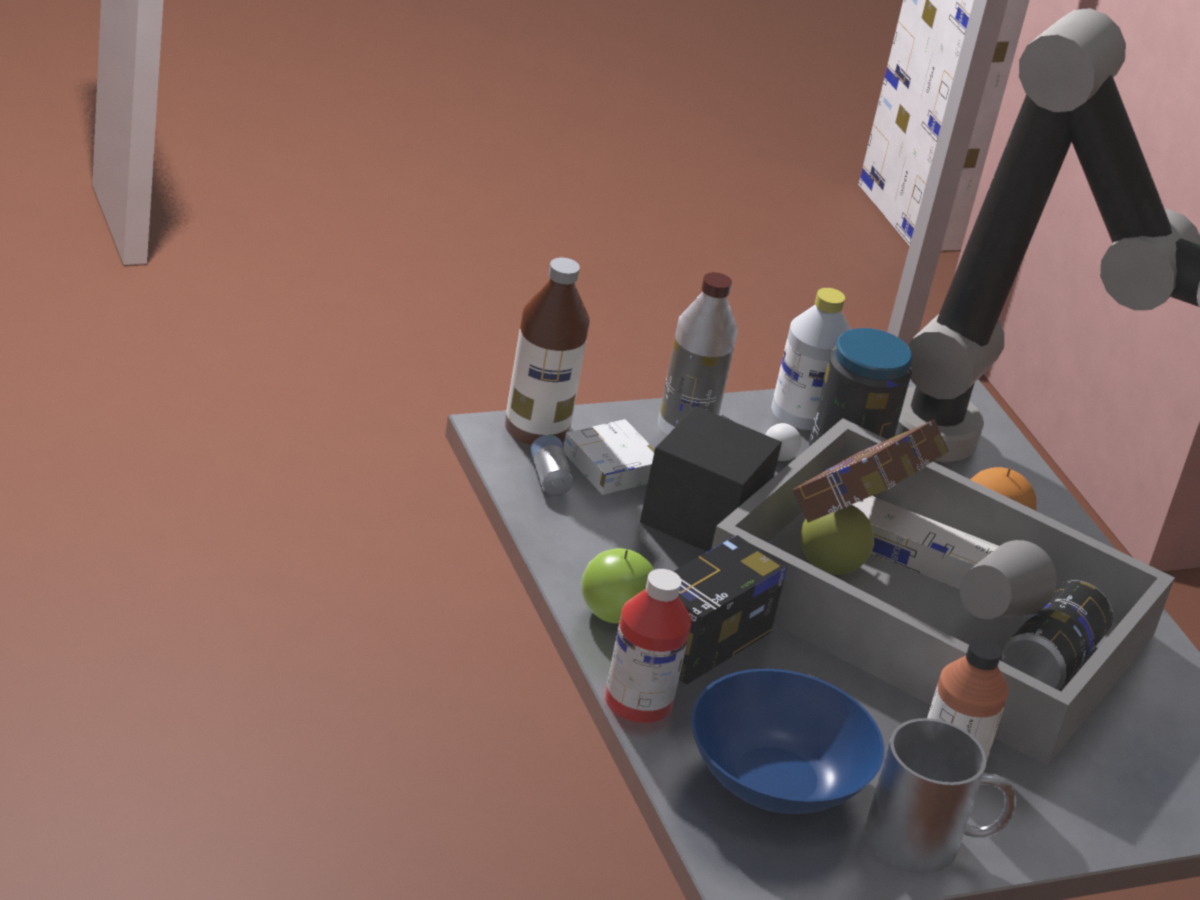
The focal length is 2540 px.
Quick one: depth of the ball seen at (x=787, y=440)?
roughly 2.7 metres

Please tell me whether the bottle seen at (x=649, y=651) or the surface at (x=940, y=460) is farther from the camera.
the surface at (x=940, y=460)

Has the surface at (x=857, y=666) got more than 1 metre of space between it and the camera?
yes

Which is more close to camera, the surface at (x=796, y=886) or the surface at (x=898, y=406)?
the surface at (x=796, y=886)

How much is the distance from the bowl seen at (x=786, y=740) to the surface at (x=796, y=886)?
roughly 0.2 metres

depth from camera for the can seen at (x=1060, y=634)
roughly 2.4 metres

